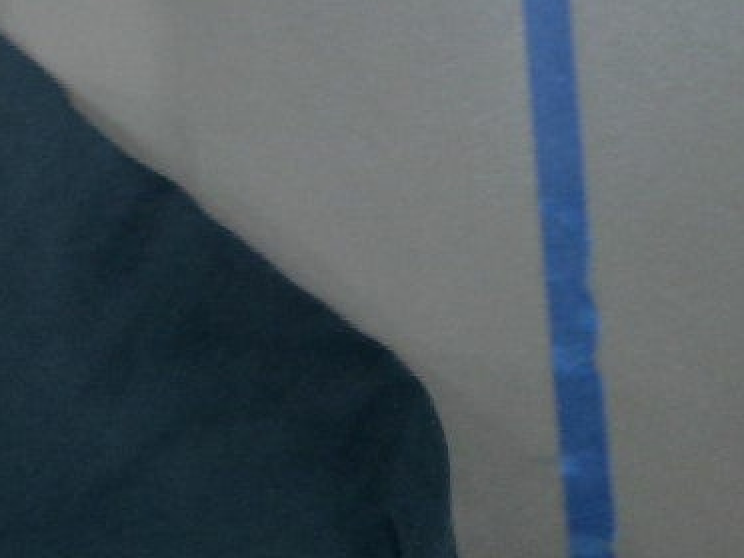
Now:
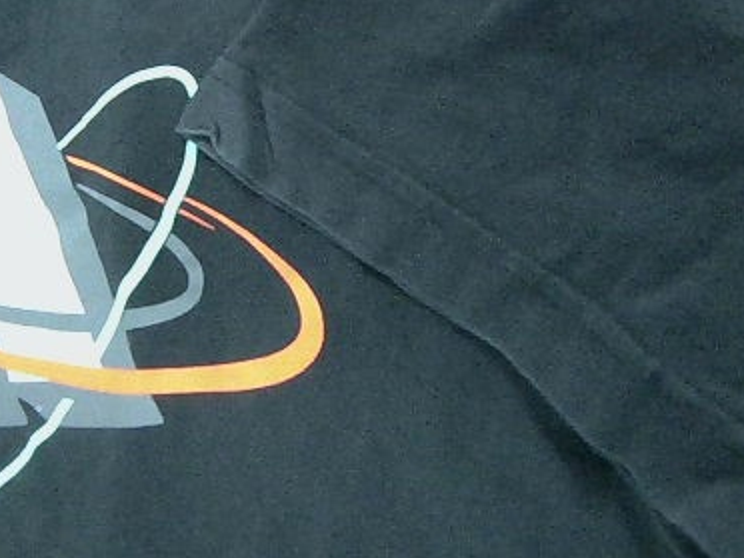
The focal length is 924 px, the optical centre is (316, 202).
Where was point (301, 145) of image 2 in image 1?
out of view
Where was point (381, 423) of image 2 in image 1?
out of view
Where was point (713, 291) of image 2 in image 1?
out of view
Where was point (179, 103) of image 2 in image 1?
out of view
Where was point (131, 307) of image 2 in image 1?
out of view
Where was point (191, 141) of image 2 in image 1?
out of view
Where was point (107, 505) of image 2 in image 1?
out of view
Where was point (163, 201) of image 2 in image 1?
out of view
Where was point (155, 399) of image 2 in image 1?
out of view
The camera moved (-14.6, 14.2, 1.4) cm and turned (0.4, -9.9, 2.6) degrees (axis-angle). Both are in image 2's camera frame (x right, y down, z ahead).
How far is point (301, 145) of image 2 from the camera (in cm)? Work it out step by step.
Match in image 1: out of view, so can't triangulate
Depth by eye ≈ 25.1 cm
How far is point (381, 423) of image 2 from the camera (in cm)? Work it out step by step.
Match in image 1: out of view, so can't triangulate
Depth by eye ≈ 23.8 cm
